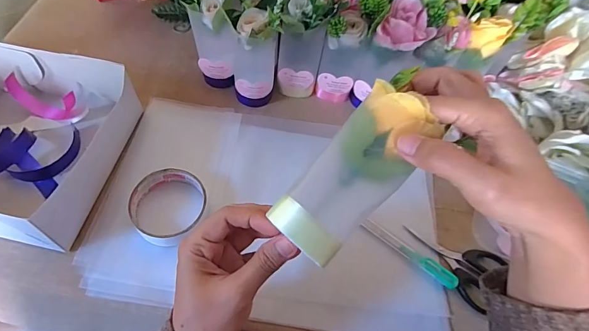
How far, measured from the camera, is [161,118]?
0.44 m

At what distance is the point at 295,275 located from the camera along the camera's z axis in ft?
1.19

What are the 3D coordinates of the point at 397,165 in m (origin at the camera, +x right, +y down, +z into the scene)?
(0.067, 0.000, 0.241)

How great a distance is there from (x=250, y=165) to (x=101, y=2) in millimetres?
408

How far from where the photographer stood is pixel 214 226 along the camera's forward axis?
0.821ft

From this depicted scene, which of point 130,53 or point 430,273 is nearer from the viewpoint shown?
point 430,273

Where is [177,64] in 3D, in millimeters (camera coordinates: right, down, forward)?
(-174, -150, 513)

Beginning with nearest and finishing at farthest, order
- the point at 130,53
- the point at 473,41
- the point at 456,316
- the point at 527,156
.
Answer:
1. the point at 527,156
2. the point at 456,316
3. the point at 473,41
4. the point at 130,53

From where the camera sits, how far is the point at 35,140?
0.40m

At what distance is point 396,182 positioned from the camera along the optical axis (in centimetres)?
24.7

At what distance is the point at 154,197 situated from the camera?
39.5cm

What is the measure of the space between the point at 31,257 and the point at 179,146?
19.0 cm

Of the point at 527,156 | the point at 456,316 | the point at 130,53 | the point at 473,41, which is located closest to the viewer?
the point at 527,156

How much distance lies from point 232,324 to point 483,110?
0.21m

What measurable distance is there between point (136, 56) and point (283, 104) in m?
0.24

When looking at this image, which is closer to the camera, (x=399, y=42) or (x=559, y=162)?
(x=399, y=42)

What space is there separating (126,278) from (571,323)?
35.8cm

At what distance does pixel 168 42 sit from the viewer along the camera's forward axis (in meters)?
0.54

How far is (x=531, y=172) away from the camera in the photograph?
8.73 inches

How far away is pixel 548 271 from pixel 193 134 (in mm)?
366

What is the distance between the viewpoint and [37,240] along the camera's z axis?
334 mm

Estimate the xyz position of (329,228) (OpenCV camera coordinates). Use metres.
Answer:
(0.023, 0.042, 0.242)

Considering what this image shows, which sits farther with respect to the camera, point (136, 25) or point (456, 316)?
point (136, 25)
